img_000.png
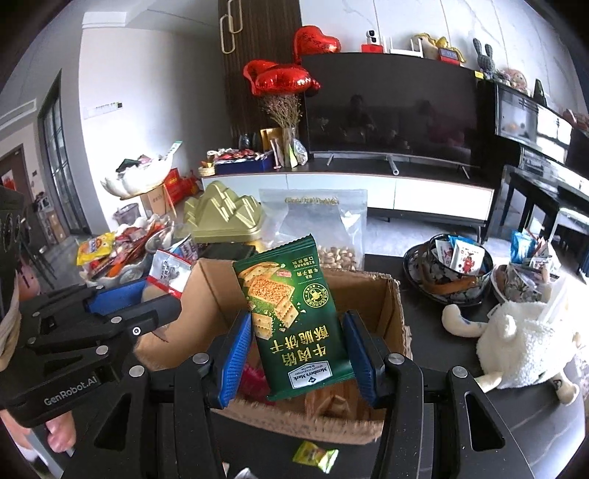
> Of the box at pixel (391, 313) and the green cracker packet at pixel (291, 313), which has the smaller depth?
the green cracker packet
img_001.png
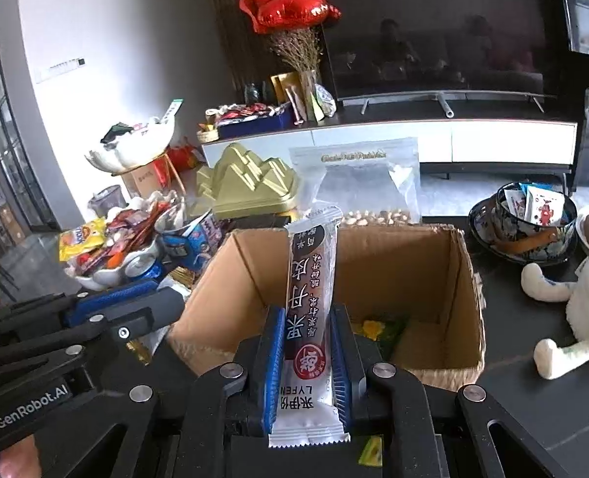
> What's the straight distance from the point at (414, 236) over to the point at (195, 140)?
3170mm
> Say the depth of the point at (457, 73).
1180mm
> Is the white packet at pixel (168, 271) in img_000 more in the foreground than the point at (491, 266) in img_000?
yes
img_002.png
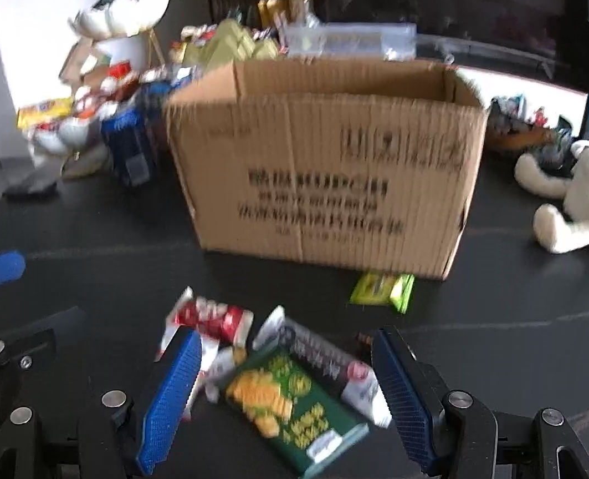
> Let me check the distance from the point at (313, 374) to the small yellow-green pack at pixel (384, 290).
91mm
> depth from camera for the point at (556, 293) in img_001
282mm
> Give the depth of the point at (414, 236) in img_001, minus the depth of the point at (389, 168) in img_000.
-960mm
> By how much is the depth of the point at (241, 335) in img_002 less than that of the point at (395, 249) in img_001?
39mm
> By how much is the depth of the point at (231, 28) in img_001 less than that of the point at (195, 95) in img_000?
877mm
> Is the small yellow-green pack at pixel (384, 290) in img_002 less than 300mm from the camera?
yes
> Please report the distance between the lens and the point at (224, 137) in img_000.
3206mm
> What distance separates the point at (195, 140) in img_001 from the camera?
3009mm
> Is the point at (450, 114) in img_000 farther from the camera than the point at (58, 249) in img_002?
yes
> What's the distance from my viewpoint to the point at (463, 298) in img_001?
217mm
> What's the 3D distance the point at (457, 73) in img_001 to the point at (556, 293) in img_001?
1356mm
